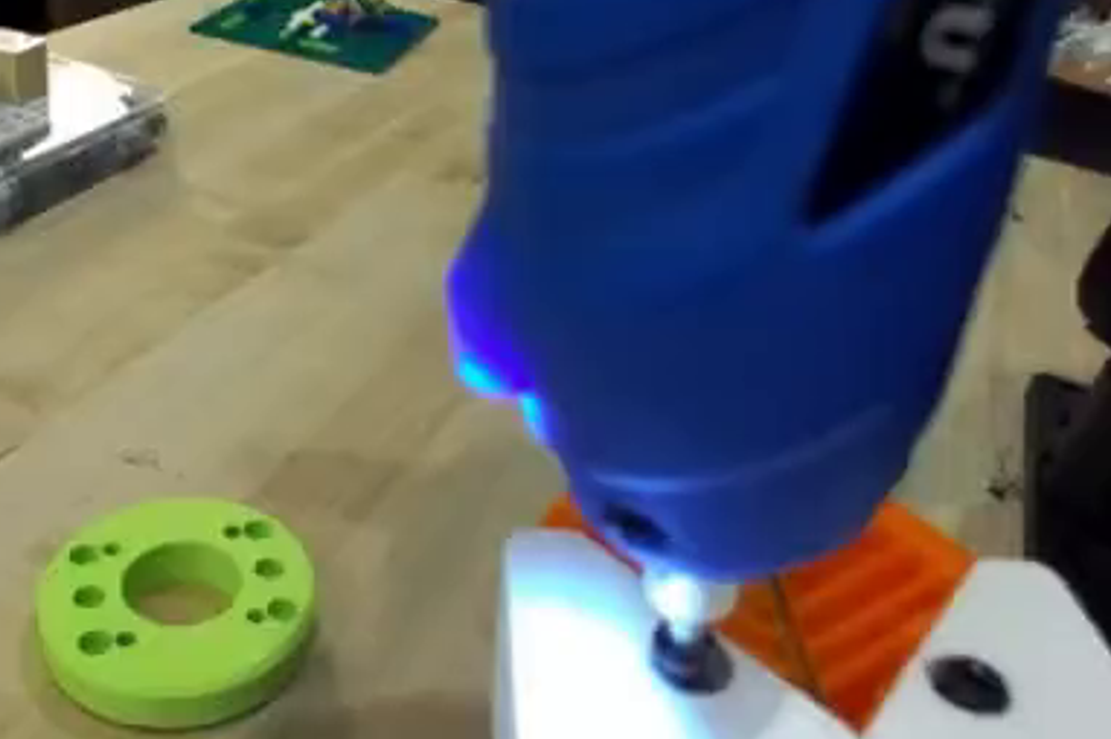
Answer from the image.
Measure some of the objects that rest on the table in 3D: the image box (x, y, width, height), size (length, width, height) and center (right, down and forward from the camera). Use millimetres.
1. green plastic ring: [35, 498, 282, 232], [85, 84, 21], [-125, 82, 340] mm

